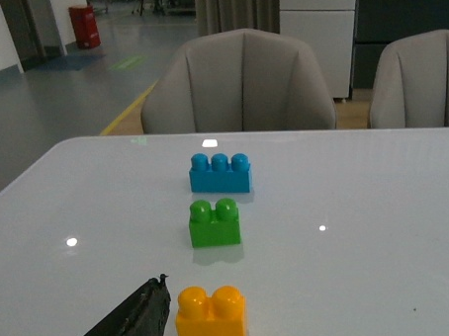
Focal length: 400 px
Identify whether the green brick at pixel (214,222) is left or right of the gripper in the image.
left

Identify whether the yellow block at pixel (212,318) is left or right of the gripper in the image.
left

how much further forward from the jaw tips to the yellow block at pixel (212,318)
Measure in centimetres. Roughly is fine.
18

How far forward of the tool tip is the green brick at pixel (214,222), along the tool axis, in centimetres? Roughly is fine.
33

